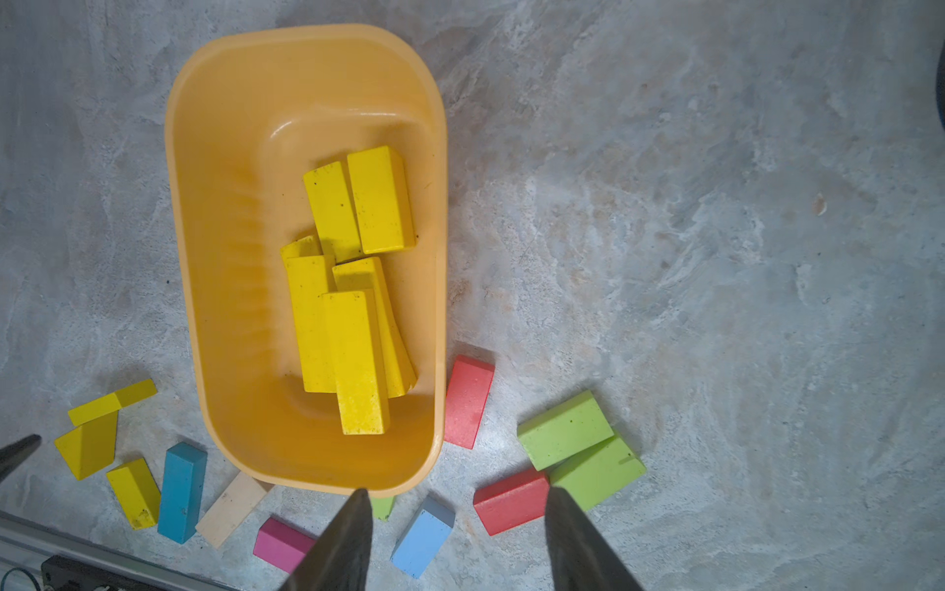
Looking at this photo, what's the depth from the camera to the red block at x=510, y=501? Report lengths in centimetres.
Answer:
25.0 cm.
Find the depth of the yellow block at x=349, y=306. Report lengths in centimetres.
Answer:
20.6 cm.
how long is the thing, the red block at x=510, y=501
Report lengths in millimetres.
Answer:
59 mm.
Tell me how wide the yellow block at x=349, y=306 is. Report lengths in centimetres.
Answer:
3.2 cm.
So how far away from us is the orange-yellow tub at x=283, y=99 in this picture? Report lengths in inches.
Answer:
8.6 in.
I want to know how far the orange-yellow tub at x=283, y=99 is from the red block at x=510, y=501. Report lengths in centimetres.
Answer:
30.7 cm.
